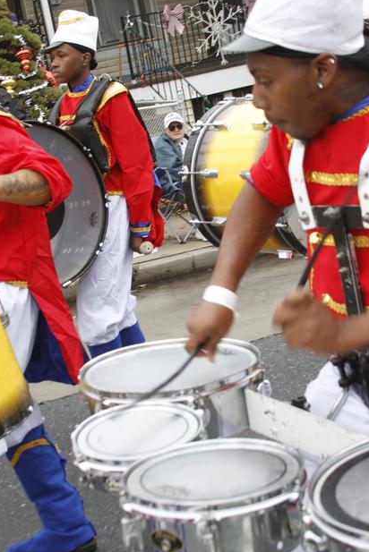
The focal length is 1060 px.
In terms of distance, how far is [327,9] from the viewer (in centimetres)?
213

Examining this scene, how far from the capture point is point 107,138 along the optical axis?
5.65m

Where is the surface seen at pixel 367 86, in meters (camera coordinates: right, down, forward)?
(0.40, -0.42, 2.31)

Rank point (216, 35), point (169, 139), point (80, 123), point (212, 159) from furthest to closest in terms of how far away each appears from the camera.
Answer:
point (216, 35)
point (169, 139)
point (212, 159)
point (80, 123)

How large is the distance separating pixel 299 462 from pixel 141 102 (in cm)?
1204

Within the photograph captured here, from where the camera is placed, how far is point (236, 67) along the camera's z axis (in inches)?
686

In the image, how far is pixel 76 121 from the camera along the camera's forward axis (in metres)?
5.57

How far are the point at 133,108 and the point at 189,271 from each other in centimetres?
458

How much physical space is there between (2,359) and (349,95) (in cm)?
162

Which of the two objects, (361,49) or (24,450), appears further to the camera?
(24,450)

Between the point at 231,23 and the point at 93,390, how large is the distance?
57.1ft

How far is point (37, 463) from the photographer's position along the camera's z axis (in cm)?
403

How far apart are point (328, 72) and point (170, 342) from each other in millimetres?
1121

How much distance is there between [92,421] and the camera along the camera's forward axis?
2.64 meters

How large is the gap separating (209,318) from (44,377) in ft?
5.95

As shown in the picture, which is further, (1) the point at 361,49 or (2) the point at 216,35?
(2) the point at 216,35

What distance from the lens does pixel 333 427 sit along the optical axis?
234cm

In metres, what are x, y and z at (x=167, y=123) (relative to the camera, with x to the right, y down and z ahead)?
(-0.18, -1.65, 11.41)

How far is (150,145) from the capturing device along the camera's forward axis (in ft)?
19.1

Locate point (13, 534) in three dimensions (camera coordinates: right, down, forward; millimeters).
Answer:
(-726, 1100, 4543)

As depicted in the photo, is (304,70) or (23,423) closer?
(304,70)

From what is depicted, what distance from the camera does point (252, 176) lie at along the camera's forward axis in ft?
9.23

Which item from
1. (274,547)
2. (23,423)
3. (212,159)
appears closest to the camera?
(274,547)
